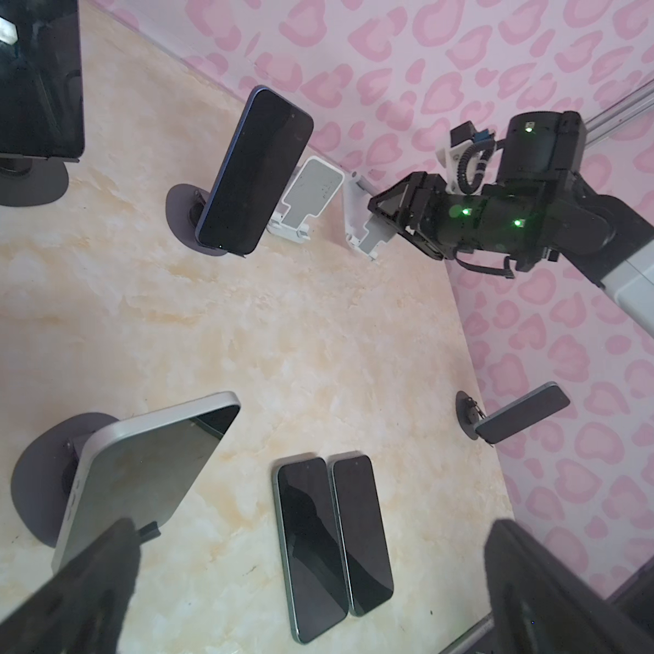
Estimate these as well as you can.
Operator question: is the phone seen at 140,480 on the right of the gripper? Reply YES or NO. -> NO
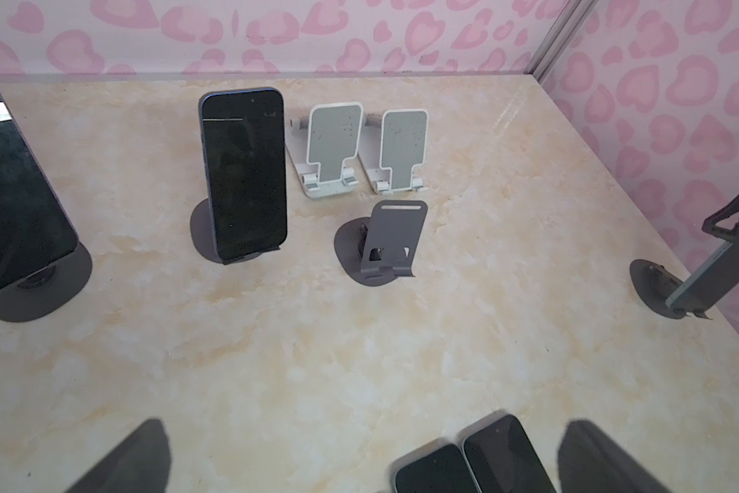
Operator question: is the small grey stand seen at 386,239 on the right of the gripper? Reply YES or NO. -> YES
